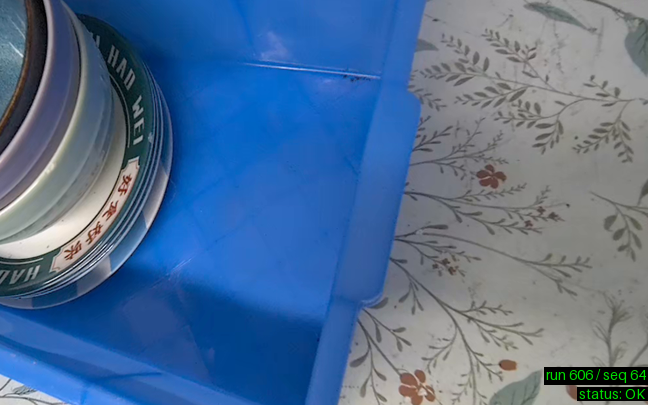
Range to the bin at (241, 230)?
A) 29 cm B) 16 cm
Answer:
A
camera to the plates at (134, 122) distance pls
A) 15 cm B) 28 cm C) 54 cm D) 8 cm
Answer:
B
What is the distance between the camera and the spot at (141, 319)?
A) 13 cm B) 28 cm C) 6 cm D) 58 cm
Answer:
B
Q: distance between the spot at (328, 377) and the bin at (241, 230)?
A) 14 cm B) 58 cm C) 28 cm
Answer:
A
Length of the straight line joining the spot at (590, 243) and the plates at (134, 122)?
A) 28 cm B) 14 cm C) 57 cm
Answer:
A
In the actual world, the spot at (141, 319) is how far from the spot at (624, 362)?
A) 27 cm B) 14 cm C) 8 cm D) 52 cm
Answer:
A
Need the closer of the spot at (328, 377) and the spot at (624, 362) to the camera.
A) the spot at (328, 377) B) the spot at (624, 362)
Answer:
A
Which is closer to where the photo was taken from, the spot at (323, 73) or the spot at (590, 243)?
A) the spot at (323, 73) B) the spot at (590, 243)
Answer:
B
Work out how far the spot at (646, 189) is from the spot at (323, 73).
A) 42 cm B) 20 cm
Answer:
B
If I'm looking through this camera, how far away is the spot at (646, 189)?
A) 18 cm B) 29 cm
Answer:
B
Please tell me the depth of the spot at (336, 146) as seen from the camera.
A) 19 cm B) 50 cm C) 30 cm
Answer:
C
